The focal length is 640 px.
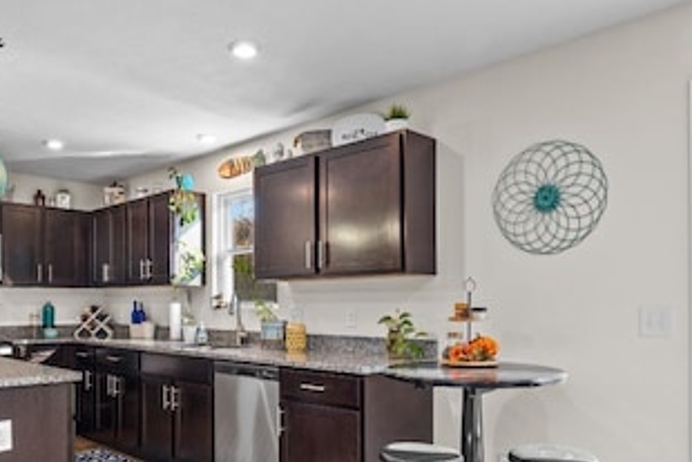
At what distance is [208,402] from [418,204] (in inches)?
71.6

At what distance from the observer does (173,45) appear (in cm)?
322

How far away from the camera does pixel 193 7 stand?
9.37ft

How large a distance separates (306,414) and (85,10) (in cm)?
221

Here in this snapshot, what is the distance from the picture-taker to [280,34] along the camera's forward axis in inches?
124

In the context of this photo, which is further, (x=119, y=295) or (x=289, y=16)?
(x=119, y=295)

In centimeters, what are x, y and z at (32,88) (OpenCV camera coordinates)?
(-182, -81, 369)

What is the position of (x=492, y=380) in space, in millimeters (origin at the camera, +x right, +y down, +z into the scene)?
(567, 596, 2499)

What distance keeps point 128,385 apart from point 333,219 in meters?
2.17

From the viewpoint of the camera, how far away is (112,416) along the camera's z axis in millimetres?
4762

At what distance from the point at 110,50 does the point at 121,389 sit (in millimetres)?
2629

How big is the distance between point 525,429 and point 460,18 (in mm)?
1963

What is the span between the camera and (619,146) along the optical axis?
3.08 m

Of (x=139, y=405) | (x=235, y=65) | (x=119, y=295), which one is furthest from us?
(x=119, y=295)

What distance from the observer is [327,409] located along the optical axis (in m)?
3.27

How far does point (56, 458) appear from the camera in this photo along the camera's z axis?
2.62 meters

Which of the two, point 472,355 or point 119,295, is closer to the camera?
point 472,355

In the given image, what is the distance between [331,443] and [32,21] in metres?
2.46

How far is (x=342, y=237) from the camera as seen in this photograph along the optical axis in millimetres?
3751

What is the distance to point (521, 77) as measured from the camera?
3.46m

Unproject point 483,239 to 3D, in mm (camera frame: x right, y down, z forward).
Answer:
(715, 69, 3492)

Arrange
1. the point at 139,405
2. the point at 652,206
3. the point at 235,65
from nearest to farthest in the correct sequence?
1. the point at 652,206
2. the point at 235,65
3. the point at 139,405
